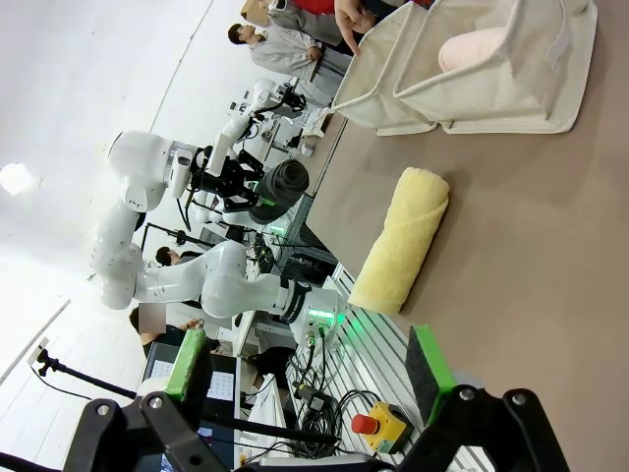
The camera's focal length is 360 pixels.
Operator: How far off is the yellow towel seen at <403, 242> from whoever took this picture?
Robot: 483 mm
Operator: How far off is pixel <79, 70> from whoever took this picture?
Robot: 3566 mm
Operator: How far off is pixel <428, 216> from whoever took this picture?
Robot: 472 mm
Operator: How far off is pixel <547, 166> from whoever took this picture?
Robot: 339 mm
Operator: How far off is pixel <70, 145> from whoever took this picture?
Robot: 3734 mm
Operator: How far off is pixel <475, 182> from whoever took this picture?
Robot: 457 mm
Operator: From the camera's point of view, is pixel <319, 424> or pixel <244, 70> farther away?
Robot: pixel <244, 70>
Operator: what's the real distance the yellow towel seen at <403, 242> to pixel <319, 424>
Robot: 634 mm
